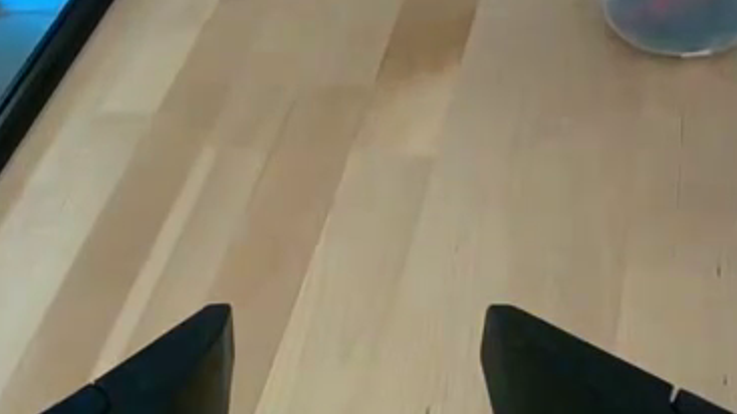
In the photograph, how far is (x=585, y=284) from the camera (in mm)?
293

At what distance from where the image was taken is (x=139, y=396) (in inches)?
2.78

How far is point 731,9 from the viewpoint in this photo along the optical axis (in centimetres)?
32.1

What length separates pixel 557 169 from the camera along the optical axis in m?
0.33

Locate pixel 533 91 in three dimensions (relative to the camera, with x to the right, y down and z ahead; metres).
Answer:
(0.086, -0.061, 0.363)

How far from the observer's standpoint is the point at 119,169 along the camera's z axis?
39.2cm

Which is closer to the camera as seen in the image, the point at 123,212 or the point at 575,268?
the point at 575,268

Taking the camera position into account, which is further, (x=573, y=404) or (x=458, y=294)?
(x=458, y=294)

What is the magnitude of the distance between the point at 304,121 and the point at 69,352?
0.603 ft

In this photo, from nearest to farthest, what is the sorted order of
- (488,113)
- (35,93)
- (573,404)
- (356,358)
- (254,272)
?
(573,404) → (356,358) → (254,272) → (488,113) → (35,93)

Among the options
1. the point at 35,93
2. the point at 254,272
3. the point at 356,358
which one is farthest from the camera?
the point at 35,93

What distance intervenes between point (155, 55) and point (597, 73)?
289mm

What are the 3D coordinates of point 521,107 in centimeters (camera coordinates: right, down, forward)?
(7.9, -5.2, 35.8)

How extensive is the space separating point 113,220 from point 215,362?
1.006 feet

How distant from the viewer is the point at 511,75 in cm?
37.3

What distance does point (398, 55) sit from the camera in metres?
0.40

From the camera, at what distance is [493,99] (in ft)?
1.20

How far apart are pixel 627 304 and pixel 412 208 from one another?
0.11m

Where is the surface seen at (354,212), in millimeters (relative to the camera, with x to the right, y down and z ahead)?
(-8, 3, 339)

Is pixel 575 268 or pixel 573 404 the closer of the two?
pixel 573 404

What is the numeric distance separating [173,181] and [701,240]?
0.890 ft

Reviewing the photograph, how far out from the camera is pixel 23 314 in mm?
340

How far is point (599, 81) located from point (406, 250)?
13.8 cm
